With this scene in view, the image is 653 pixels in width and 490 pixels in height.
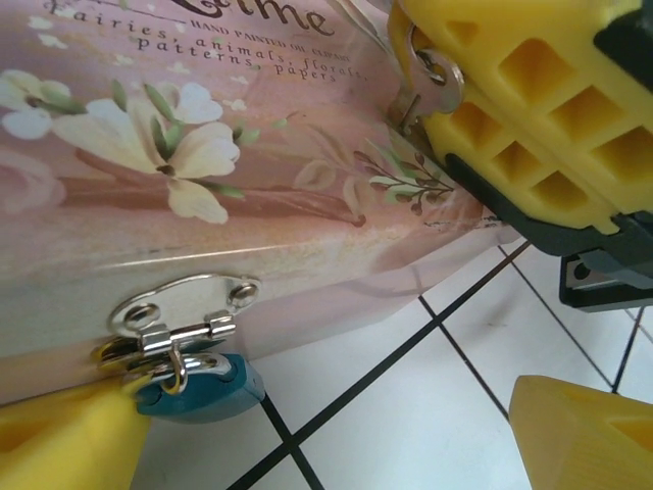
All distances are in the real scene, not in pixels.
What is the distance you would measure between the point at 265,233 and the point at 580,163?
61 millimetres

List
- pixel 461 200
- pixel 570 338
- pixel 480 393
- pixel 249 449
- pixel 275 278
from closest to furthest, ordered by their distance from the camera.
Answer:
pixel 275 278 → pixel 461 200 → pixel 249 449 → pixel 480 393 → pixel 570 338

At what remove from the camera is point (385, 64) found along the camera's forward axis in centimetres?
12.3

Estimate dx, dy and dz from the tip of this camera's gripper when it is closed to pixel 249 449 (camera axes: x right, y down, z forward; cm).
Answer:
(-2.5, 3.0, 3.3)

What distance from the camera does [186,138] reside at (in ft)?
0.222

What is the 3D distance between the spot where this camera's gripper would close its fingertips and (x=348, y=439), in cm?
6.2

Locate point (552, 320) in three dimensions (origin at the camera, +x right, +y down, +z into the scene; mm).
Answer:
(145, 46, 256)

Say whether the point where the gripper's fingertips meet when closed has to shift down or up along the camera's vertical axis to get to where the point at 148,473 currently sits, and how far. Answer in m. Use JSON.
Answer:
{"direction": "down", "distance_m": 0.029}

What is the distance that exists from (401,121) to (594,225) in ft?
0.167

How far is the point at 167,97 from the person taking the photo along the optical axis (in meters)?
0.071

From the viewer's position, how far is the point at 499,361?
0.208 metres

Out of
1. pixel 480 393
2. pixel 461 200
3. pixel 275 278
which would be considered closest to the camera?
pixel 275 278

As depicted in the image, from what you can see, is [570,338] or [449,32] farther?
[570,338]

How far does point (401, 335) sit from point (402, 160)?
10.8 cm

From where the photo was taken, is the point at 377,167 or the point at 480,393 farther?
the point at 480,393

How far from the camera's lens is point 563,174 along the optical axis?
0.083 metres

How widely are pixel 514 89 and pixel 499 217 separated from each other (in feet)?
0.128

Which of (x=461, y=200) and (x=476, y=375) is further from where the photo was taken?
(x=476, y=375)

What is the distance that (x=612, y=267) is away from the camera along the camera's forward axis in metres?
0.094

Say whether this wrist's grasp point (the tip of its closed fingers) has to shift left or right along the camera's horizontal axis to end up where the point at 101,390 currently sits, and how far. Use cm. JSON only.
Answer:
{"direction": "left", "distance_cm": 4.6}

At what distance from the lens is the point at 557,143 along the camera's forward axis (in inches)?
3.00

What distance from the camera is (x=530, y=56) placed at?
0.241 feet

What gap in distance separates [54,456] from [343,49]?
0.115 m

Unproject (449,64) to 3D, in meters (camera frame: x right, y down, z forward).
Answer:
(0.024, -0.035, 0.077)

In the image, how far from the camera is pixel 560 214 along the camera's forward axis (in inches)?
3.53

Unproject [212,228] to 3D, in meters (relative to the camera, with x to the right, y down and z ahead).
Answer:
(-0.017, -0.003, 0.061)

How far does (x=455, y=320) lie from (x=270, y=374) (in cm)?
10.9
